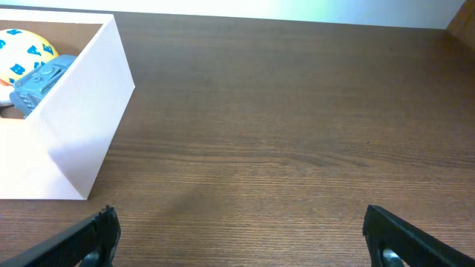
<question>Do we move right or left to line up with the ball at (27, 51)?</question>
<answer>left</answer>
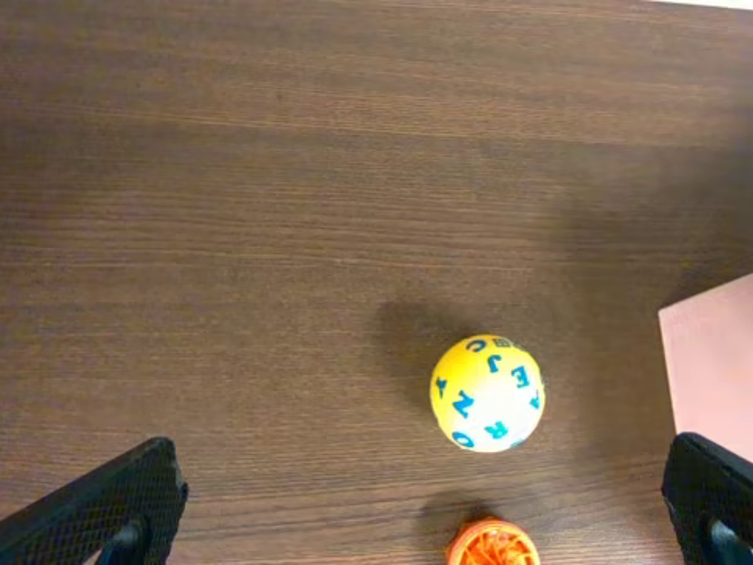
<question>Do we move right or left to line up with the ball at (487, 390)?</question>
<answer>right</answer>
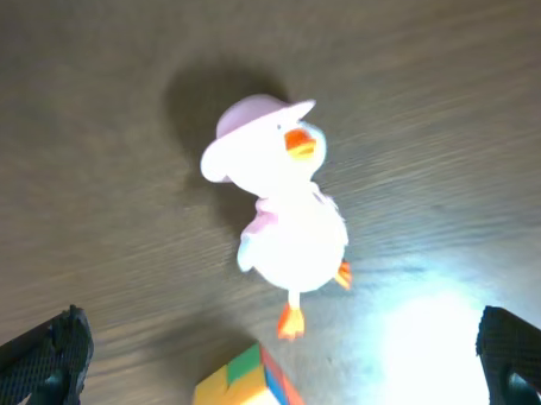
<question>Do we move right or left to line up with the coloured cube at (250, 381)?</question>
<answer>left</answer>
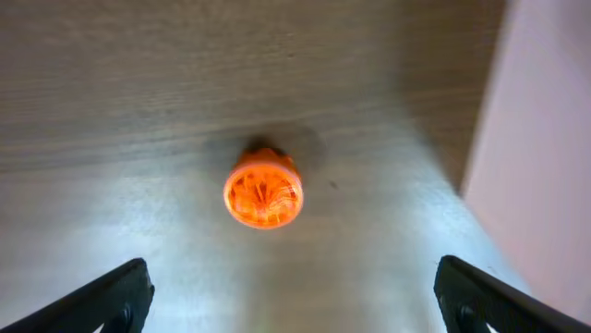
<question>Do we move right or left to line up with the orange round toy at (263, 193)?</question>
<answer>left</answer>
